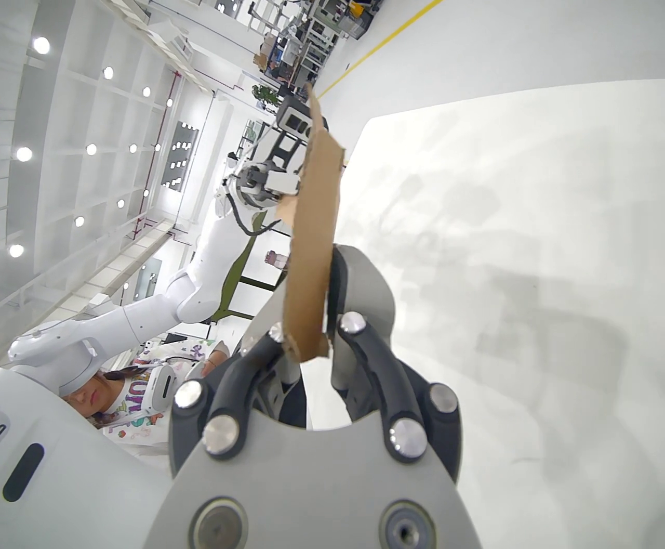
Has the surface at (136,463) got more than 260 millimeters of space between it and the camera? Yep.
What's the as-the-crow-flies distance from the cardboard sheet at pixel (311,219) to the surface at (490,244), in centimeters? 23.8
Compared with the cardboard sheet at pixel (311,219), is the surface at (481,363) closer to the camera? Nope.
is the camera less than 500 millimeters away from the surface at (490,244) Yep.
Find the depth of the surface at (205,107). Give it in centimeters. 558.5
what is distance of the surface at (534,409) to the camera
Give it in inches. 6.9
